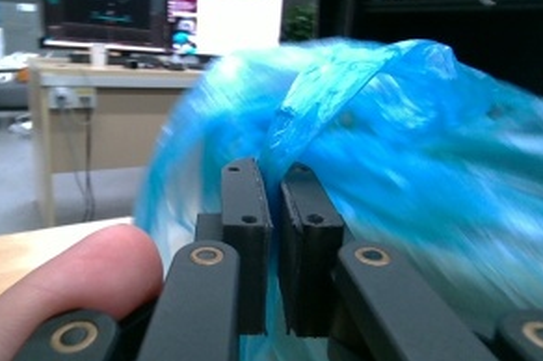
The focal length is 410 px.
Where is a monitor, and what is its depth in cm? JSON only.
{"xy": [224, 21], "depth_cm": 220.5}
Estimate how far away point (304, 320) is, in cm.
8.3
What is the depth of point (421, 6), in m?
1.34
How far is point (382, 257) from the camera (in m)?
0.07
